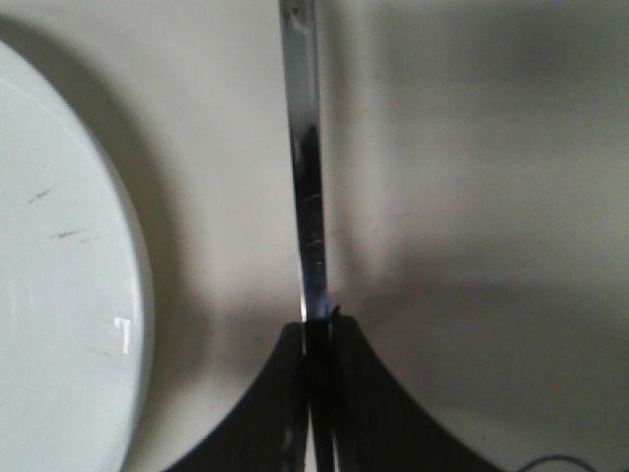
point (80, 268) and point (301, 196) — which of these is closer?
point (301, 196)

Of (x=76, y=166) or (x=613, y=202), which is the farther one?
(x=76, y=166)

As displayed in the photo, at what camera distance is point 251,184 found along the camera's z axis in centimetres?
14.0

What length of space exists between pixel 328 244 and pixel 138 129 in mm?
67

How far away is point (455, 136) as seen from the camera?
0.13 meters

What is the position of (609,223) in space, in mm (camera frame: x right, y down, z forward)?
(74, 0, 121)

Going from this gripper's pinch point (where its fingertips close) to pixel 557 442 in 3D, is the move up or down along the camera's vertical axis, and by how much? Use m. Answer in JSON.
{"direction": "down", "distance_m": 0.023}

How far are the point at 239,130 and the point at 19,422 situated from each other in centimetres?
11.8

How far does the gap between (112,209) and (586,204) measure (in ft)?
0.43

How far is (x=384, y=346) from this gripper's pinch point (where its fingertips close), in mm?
24

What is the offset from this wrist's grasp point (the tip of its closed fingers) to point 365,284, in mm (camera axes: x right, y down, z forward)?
(12, -15, 17)

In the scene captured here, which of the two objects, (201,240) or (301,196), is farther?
(201,240)

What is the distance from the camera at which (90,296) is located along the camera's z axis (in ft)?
0.49

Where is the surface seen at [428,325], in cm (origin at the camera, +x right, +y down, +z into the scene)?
(3.2, 2.7, 13.0)

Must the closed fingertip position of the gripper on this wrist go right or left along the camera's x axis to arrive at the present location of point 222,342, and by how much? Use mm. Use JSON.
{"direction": "left", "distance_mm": 29}

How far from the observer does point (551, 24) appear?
0.12m

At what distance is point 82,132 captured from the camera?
0.474 feet

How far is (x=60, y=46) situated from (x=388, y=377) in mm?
138

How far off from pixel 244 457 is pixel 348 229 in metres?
0.08

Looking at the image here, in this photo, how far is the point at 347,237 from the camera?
0.14 metres

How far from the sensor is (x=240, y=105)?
14.0cm

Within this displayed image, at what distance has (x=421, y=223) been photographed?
0.429 feet

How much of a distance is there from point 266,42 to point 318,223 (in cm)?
6.1

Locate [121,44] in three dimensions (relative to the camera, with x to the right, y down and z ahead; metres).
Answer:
(-0.057, -0.054, 0.147)

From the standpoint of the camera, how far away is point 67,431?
153mm
